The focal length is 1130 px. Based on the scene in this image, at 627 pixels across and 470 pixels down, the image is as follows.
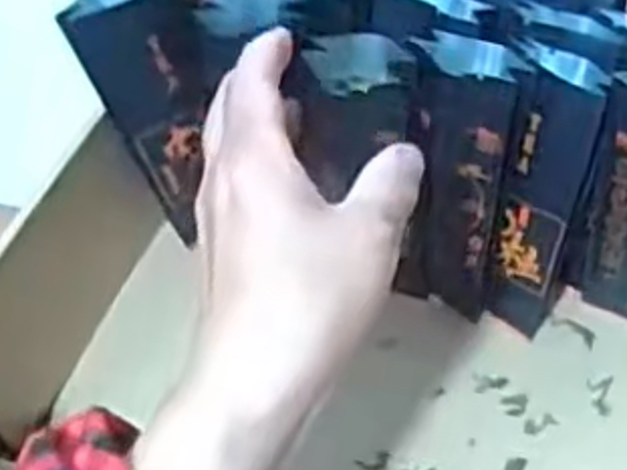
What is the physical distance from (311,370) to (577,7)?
8.44 inches

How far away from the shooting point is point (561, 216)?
18.66 inches

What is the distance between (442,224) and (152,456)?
186mm

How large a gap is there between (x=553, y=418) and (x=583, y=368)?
28mm

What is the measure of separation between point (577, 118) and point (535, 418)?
13.3 cm

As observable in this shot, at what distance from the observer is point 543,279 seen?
49.1 centimetres

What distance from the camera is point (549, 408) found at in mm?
485

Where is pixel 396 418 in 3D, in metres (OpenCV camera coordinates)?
(0.037, 0.080, 0.493)

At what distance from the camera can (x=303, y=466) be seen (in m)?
0.48

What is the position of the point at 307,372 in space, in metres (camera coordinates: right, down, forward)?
(-0.001, 0.044, 0.366)

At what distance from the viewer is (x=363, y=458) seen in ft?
1.59

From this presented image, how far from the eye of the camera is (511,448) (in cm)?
47.8

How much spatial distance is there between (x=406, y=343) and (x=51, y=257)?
0.15m

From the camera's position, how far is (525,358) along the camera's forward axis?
0.50 m

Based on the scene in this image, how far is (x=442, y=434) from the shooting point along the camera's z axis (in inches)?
19.15

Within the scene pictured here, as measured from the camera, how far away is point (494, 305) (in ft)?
1.68

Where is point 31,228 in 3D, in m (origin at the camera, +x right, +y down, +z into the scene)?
(-0.113, -0.002, 0.495)
